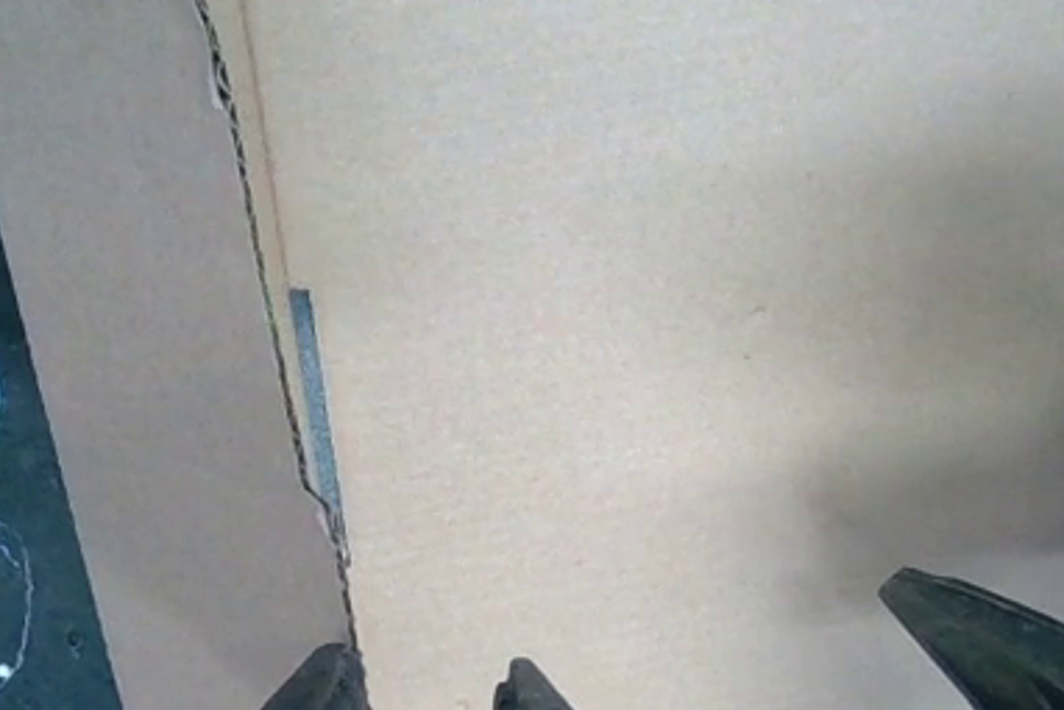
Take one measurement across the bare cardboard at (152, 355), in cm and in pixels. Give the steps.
True size ≈ 4.3 cm
Opposite edges: (43, 383), (267, 327)
Size in pixels = sqrt((267 - 43)^2 + (383 - 327)^2) = 231 px
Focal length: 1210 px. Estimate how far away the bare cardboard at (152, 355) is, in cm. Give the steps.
Depth = focal length * true size / size in pixels = 1210 * 4.3 / 231 = 22.5 cm
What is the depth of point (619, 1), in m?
0.217
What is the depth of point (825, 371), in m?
0.254
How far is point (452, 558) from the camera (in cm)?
25.6
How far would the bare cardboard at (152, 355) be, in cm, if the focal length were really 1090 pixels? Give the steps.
Depth = focal length * true size / size in pixels = 1090 * 4.3 / 231 = 20.3 cm
